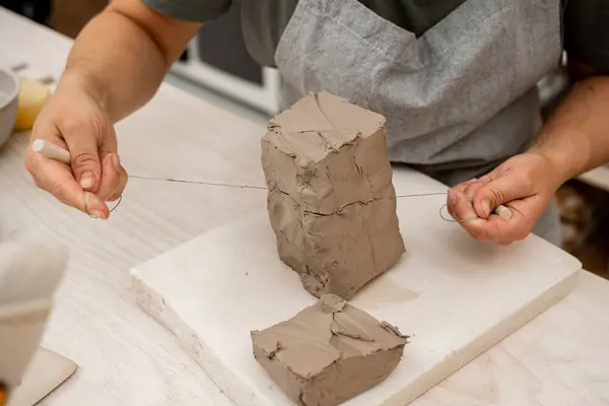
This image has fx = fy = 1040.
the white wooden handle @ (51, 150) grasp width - 1.5 centimeters
